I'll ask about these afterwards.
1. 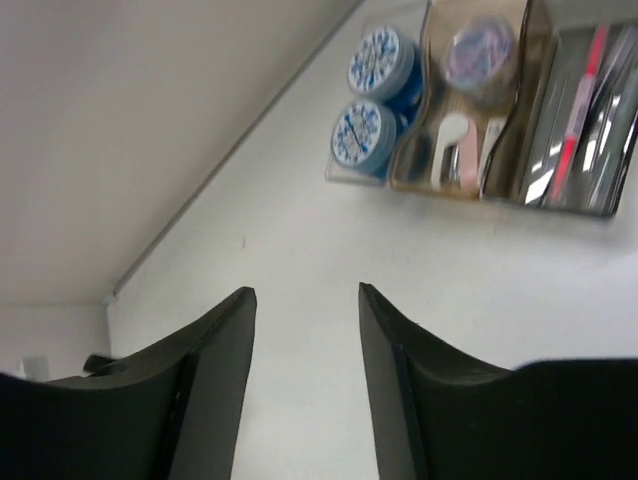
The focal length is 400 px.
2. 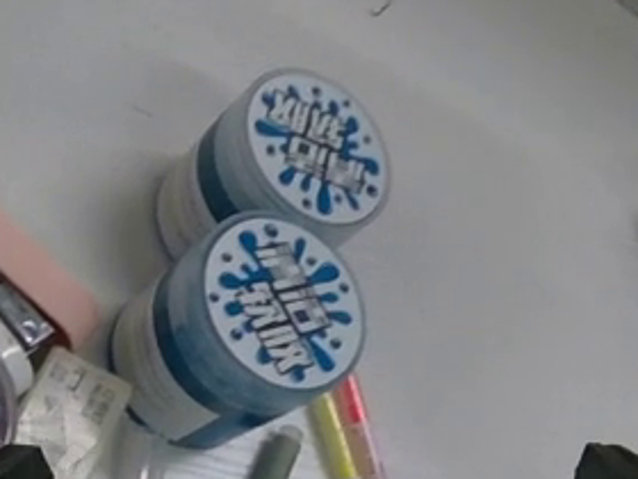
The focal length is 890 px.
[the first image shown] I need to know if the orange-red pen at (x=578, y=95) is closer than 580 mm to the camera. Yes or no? yes
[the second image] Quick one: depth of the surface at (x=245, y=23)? The surface at (x=245, y=23) sits about 425 mm away.
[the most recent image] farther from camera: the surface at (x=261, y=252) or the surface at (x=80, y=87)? The surface at (x=80, y=87) is further.
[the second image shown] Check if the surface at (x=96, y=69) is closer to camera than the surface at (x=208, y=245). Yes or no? no
